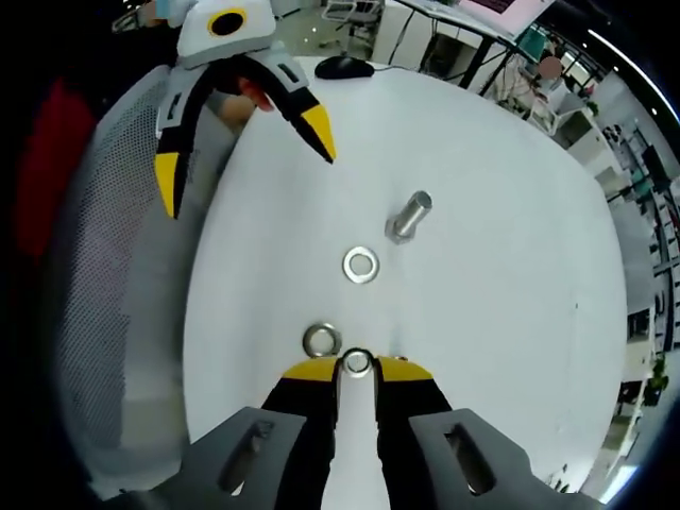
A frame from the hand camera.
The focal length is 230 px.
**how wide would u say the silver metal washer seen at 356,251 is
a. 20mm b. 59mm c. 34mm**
c

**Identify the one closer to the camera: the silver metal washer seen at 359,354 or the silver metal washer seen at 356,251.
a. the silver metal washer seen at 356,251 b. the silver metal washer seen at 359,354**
b

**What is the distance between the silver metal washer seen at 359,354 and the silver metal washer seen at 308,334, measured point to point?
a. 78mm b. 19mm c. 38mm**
a

